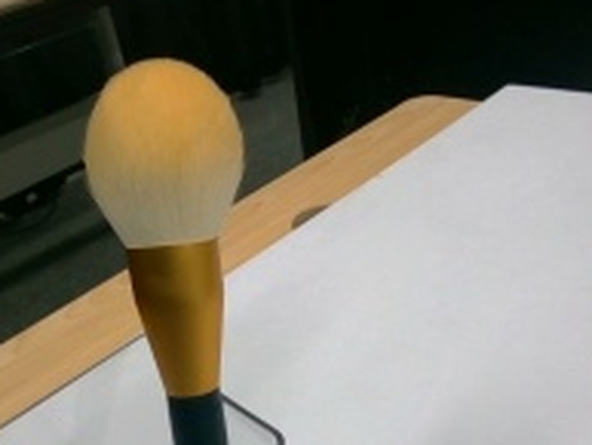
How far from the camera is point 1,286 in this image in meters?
1.788

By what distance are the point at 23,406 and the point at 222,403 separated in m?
0.210

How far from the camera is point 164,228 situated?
0.184m

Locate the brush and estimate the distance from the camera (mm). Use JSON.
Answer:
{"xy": [167, 167], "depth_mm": 179}

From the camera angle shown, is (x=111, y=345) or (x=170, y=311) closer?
(x=170, y=311)

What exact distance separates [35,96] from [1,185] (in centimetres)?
24.8

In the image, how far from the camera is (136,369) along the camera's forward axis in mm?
225

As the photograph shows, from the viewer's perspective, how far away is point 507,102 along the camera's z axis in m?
0.615

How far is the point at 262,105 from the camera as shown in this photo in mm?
2508

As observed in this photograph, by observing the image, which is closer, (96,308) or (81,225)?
(96,308)

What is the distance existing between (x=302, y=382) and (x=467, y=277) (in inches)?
4.86

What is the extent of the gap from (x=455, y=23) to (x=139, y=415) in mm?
1095

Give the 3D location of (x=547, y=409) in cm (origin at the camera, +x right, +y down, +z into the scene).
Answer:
(11.1, 8.3, 29.7)

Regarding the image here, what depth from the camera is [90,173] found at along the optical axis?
19.3 centimetres

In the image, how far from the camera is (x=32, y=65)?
66.36 inches

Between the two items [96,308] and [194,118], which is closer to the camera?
[194,118]

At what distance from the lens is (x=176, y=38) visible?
225.8cm

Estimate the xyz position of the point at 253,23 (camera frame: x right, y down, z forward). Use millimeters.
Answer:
(-163, -721, 2477)
